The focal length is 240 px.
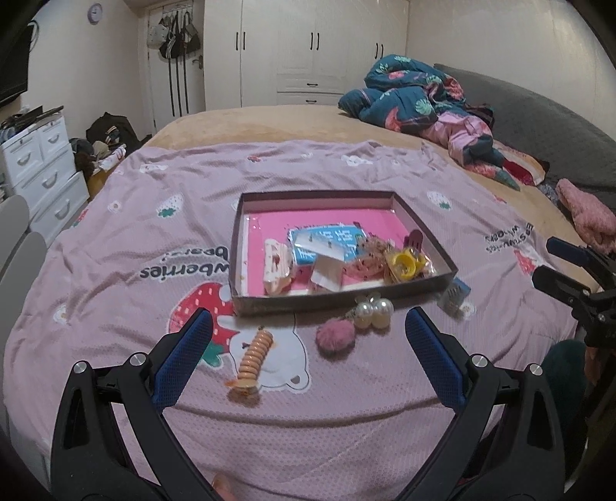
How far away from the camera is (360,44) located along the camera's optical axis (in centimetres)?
194.7

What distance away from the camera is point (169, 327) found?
0.230 m

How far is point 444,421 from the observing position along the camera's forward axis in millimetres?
165

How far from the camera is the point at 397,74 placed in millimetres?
1082

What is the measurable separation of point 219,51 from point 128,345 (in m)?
2.712

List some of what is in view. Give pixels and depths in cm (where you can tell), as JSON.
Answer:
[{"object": "small blue box", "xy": [454, 296], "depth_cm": 26.2}, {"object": "pink strawberry-print bedspread", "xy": [115, 246], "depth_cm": 30.4}, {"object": "orange spiral hair tie", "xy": [254, 356]}, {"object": "shallow dark box", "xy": [342, 297], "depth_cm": 25.9}, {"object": "pink pompom", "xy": [335, 336], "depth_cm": 21.8}]

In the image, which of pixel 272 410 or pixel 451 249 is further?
pixel 451 249

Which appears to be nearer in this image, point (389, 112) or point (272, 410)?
point (272, 410)

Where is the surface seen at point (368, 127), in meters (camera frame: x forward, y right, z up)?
(1.110, 0.321, 0.621)

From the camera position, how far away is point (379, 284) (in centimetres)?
30.9

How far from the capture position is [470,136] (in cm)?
75.9

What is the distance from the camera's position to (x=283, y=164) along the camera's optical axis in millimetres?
562

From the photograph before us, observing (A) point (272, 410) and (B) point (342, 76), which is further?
(B) point (342, 76)

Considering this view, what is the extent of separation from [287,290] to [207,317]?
19.4cm

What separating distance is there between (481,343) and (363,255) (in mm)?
211

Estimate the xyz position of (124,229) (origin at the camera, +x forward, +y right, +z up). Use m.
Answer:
(0.337, -0.332, 0.029)

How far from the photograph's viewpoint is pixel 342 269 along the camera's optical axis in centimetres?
31.5

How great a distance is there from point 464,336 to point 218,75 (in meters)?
2.779
